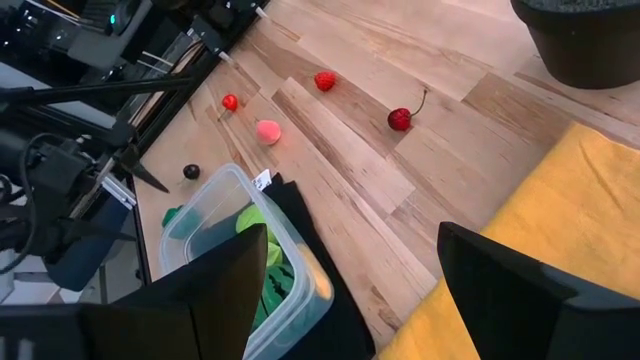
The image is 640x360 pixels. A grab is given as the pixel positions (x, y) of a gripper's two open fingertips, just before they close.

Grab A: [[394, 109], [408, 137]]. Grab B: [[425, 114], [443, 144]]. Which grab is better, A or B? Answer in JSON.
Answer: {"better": "A", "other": "misses"}

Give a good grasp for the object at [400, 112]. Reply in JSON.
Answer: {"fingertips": [[387, 143], [418, 100]]}

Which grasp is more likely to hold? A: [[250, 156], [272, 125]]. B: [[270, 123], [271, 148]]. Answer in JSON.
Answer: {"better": "B", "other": "slips"}

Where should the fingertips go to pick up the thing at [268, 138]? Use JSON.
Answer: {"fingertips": [[261, 150], [283, 119]]}

